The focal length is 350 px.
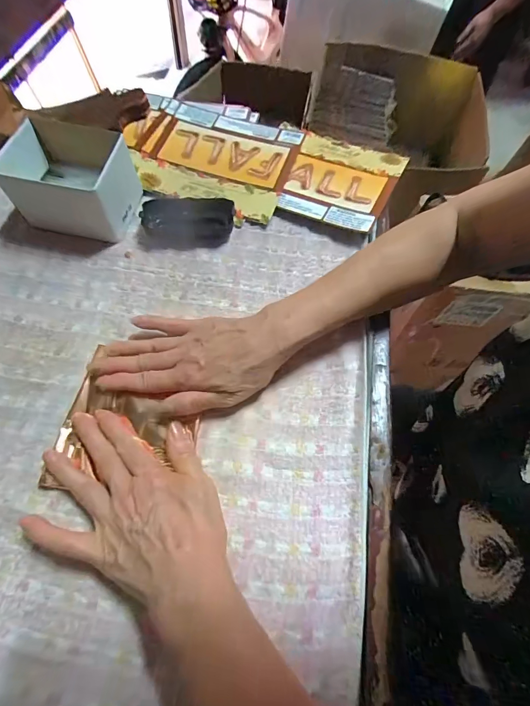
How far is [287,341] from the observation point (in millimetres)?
314

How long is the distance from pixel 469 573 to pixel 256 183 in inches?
17.85

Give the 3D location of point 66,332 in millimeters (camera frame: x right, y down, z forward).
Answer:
(-211, -22, 374)

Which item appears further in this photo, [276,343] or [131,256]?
[131,256]

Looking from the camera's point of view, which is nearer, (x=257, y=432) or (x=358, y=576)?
(x=358, y=576)

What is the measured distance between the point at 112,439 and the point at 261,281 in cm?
23.0

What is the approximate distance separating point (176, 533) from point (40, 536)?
0.362ft

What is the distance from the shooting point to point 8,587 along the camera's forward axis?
0.905ft

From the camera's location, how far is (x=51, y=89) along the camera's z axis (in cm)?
133.9

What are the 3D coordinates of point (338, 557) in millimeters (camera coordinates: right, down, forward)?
(60, 168, 288)

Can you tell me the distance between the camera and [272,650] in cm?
22.4

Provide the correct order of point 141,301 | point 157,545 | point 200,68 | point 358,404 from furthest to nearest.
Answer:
point 200,68 > point 141,301 > point 358,404 > point 157,545

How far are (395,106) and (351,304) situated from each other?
112.3 centimetres

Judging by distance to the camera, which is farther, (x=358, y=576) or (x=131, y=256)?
(x=131, y=256)

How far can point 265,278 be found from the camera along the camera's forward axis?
411mm

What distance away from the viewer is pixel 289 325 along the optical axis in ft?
1.045

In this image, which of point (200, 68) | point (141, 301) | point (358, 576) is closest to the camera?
point (358, 576)

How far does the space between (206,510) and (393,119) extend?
133.2 centimetres

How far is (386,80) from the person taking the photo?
1.051 m

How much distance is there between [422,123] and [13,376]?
144.3 cm

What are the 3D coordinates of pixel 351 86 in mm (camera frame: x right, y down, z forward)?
(247, -763, 1003)

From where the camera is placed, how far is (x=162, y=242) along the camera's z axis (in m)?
0.426

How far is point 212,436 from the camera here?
1.099 ft
